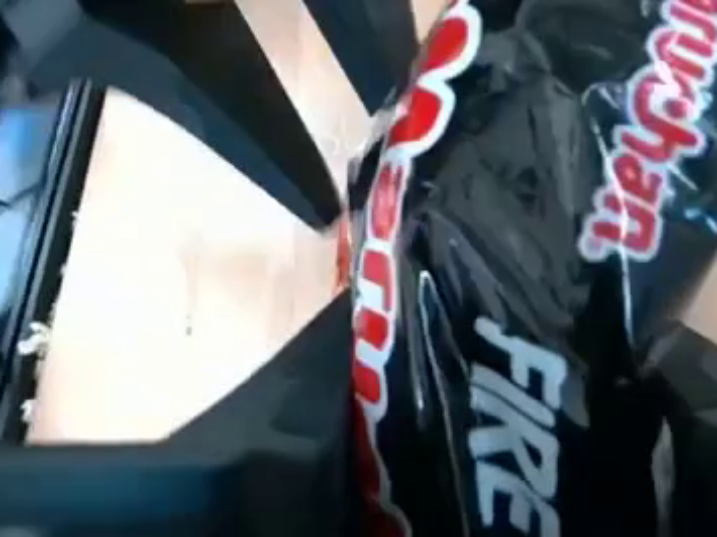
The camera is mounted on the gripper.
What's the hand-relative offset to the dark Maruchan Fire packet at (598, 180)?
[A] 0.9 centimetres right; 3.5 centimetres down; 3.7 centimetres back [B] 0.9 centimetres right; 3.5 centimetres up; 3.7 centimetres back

[B]

